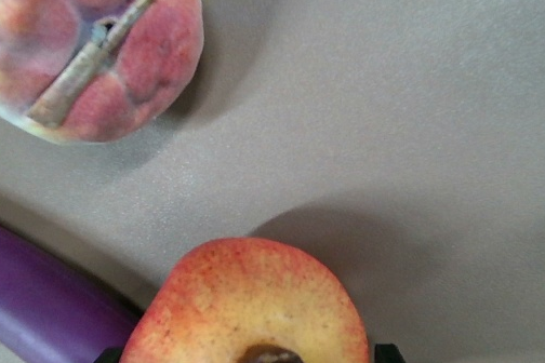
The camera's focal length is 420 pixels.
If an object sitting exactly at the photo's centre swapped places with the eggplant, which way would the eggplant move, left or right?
right

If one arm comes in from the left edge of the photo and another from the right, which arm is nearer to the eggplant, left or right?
left

